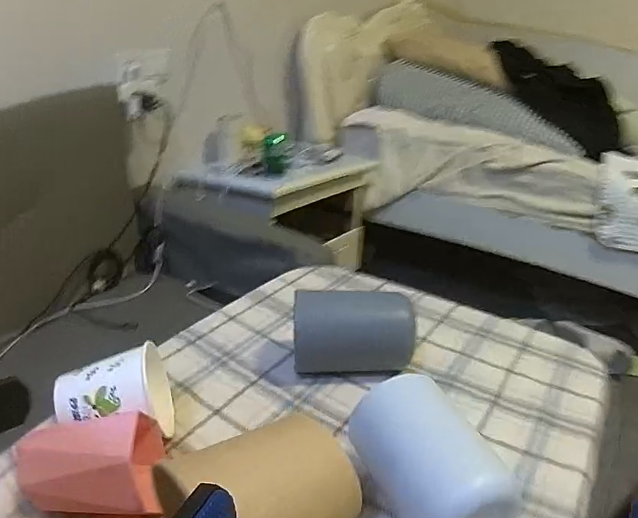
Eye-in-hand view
camera-to-point at <564, 19> distance ... 7.3 ft
depth at the point at <631, 33> ... 6.6 ft
line length the point at <550, 294> to the point at <485, 181> ... 1.8 ft
the point at <485, 181> camera distance ... 4.5 ft
